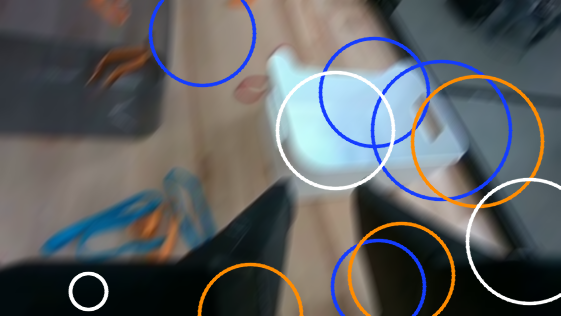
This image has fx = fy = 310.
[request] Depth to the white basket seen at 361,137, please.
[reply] about 15.2 in
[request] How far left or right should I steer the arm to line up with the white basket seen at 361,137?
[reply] right by 2.6 in
